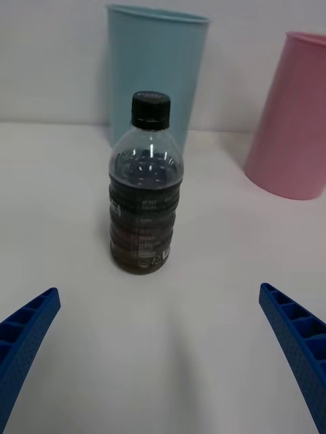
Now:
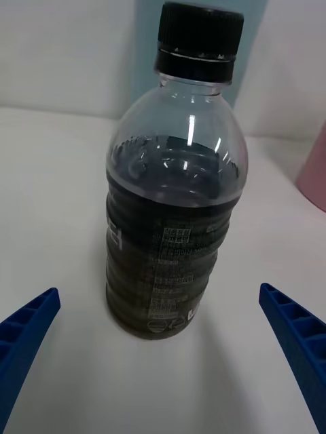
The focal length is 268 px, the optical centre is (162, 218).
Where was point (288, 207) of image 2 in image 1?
[235, 186]
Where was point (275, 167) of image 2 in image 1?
[227, 157]
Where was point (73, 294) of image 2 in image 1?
[88, 253]
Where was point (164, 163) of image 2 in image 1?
[139, 168]
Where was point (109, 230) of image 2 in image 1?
[111, 205]
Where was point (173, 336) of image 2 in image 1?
[154, 271]
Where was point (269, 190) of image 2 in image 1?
[222, 175]
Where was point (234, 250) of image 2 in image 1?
[194, 219]
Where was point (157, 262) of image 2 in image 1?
[140, 220]
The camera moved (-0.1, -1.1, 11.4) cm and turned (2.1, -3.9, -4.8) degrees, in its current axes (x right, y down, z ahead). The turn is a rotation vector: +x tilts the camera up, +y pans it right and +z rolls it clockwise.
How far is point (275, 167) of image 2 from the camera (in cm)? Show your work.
In image 1: (227, 157)
Lens distortion: small
Corrected for the turn = (227, 157) rotated by (-2.1, 3.9, 4.8) degrees = (251, 173)
Parallax in x = 251 − 275 = -24 px
Pixels from centre = 251 − 162 = 89 px
Depth = (focal length × move right − pixels from centre × move ahead) / parallax = (268 × (-0.1) − 89 × 11.4) / (-24) = (-26.8 − 1014.6) / (-24) = -1041.4 / (-24) = 43.4 cm
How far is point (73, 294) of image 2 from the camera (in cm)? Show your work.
In image 1: (88, 253)
Lens distortion: small
Corrected for the turn = (88, 253) rotated by (-2.1, 3.9, 4.8) degrees = (104, 257)
Parallax in y = 257 − 294 = -37 px
Pixels from centre = 257 − 218 = 39 px
Depth = (focal length × move down − pixels from centre × move ahead) / parallax = (268 × (-1.1) − 39 × 11.4) / (-37) = (-294.8 − 444.6) / (-37) = -739.4 / (-37) = 20.0 cm
